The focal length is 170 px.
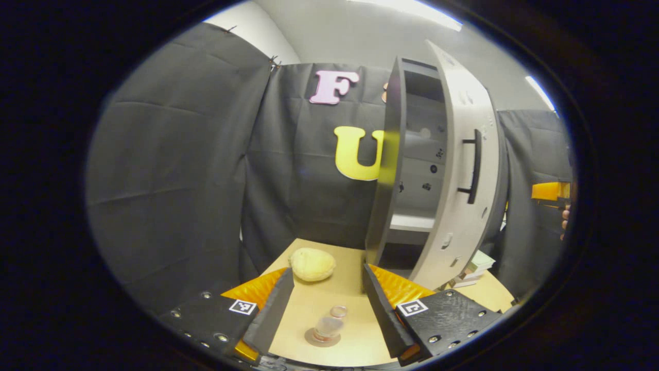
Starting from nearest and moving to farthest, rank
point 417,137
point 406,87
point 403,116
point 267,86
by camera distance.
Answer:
point 403,116, point 406,87, point 417,137, point 267,86

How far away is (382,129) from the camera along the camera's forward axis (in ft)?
2.759

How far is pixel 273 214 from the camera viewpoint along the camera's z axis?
92.4cm

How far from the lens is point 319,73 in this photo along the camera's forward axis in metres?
0.854

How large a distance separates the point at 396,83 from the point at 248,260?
1.380 metres

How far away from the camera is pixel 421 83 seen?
438 mm

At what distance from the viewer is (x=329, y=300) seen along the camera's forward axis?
0.464m

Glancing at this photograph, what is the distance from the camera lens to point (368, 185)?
84.9cm

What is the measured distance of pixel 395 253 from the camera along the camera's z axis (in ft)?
2.054

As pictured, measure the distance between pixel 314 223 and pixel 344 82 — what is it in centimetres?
101.9

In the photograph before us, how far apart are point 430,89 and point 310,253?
92.8cm

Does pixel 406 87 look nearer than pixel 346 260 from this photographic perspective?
Yes

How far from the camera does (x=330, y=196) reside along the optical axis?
88.1 centimetres

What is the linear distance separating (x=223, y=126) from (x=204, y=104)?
0.192 m

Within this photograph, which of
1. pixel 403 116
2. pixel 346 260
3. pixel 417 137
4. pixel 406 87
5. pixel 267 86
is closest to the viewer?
pixel 403 116

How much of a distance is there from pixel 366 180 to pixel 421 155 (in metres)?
0.321

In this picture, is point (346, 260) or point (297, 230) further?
point (297, 230)

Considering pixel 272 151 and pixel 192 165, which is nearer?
pixel 192 165

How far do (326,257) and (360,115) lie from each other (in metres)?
0.852

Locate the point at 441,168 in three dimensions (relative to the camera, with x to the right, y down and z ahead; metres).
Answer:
(0.535, -0.104, 0.647)

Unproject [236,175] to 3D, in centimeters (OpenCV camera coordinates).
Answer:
(-52.4, -7.7, 81.7)

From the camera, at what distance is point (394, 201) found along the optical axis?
16.70 inches

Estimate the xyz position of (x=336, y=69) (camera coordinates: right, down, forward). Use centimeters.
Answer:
(5.3, -92.3, 84.6)
